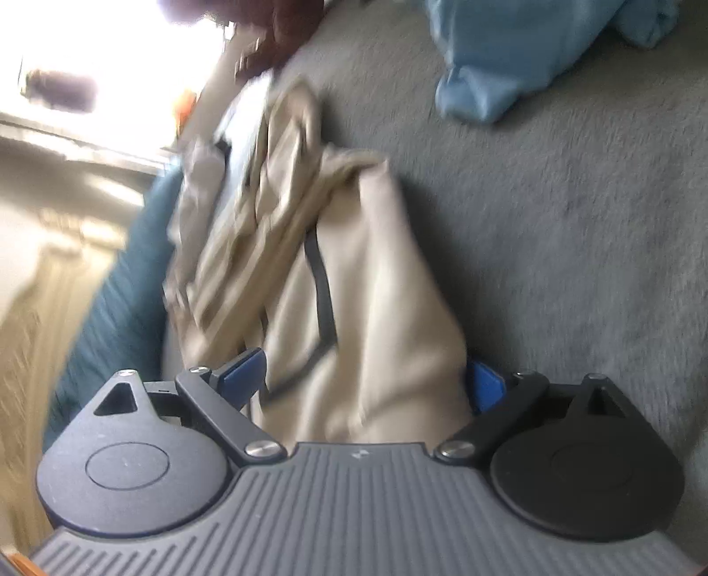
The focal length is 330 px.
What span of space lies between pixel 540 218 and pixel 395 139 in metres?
0.118

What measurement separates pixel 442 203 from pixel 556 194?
0.197 feet

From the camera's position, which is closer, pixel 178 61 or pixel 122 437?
pixel 122 437

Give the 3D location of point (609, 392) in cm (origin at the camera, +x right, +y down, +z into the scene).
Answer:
(7.0, 3.2, 6.6)

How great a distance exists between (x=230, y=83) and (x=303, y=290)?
171.9 centimetres

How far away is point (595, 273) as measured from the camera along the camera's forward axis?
9.6 centimetres

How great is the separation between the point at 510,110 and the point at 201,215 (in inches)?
19.67

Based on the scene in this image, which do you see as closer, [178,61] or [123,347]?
[123,347]

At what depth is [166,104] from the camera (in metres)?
1.459

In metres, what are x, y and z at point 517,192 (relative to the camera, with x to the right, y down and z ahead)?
(0.072, -0.037, 0.129)

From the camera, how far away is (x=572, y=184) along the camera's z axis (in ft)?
0.357

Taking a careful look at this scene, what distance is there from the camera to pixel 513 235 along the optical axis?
0.412ft

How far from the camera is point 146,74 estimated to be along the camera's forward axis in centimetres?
138.1

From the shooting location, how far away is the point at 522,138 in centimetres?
13.2

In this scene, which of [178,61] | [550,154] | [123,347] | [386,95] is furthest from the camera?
[178,61]

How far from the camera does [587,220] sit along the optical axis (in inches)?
4.00

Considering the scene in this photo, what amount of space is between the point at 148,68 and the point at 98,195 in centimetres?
84.4

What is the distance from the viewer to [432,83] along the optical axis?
190 millimetres

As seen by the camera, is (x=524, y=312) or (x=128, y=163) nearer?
(x=524, y=312)

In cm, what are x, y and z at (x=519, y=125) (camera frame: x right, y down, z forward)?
(8.1, -7.5, 13.4)

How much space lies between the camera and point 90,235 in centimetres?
116.9

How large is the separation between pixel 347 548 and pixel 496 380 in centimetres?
6.7

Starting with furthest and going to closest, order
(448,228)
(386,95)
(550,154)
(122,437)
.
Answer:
(386,95), (448,228), (550,154), (122,437)
